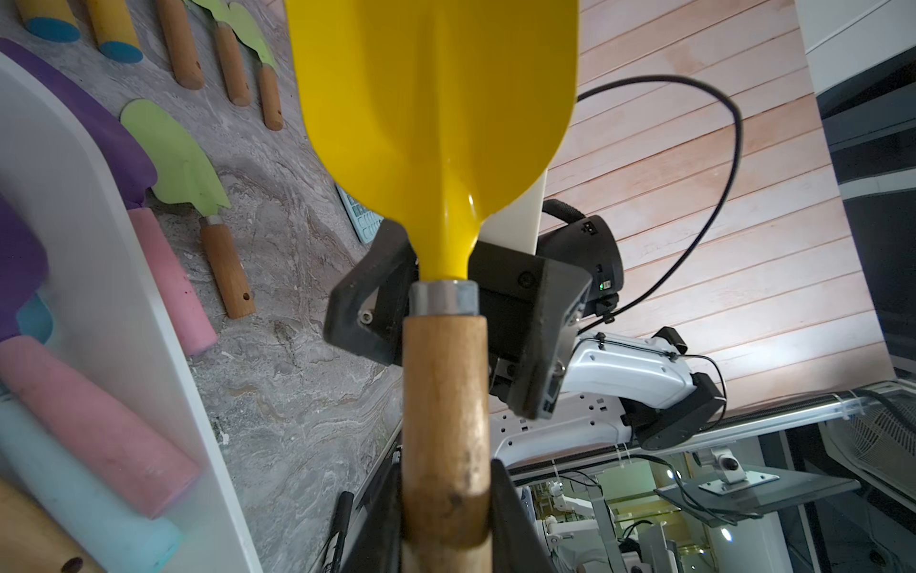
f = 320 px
How long would the metal collar be if I held it up to a ruler?
a. 0.017 m
b. 0.031 m
c. 0.054 m
a
Along the viewing direction, how far away is the metal collar?
a. 0.076 m
b. 0.122 m
a
